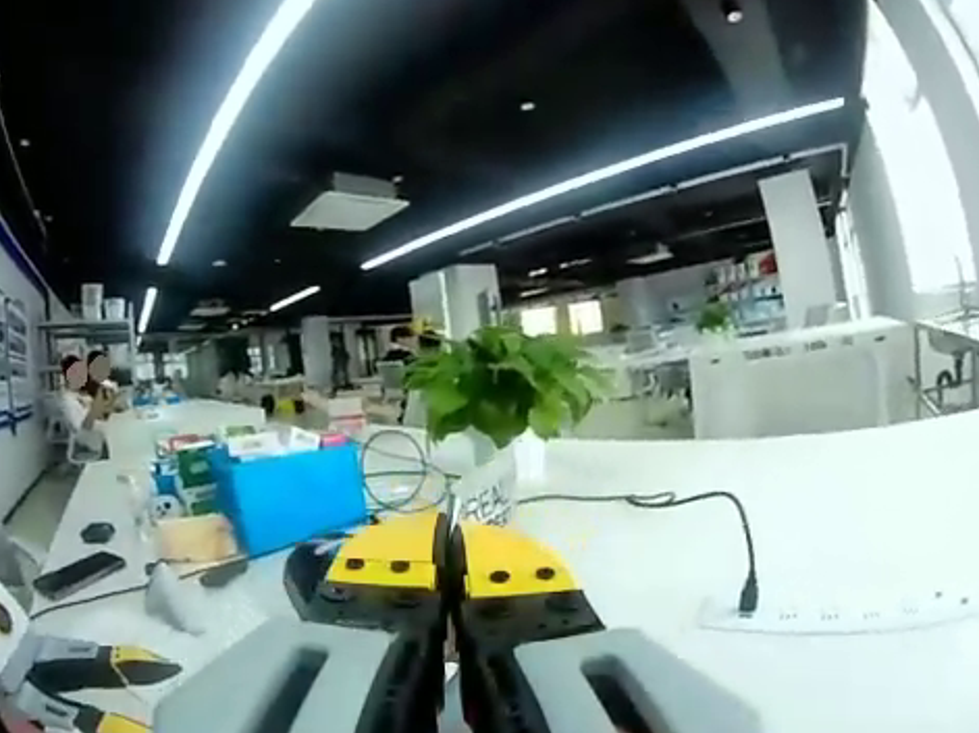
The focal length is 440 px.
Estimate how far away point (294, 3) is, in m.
1.488
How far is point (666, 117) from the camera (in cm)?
312.4
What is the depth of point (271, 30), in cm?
161.9
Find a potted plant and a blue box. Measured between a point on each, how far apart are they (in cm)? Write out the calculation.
Potted plant: at (493, 385), depth ≈ 74.8 cm
Blue box: at (281, 501), depth ≈ 55.9 cm
Difference in the image plane ≈ 35.0 cm
Depth difference = 74.8 - 55.9 = 18.9 cm
Total distance = √(difference in the image plane² + depth difference²) = √(35.0² + 18.9²) = 39.8 cm
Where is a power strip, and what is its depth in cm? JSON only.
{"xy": [780, 623], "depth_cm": 23.0}
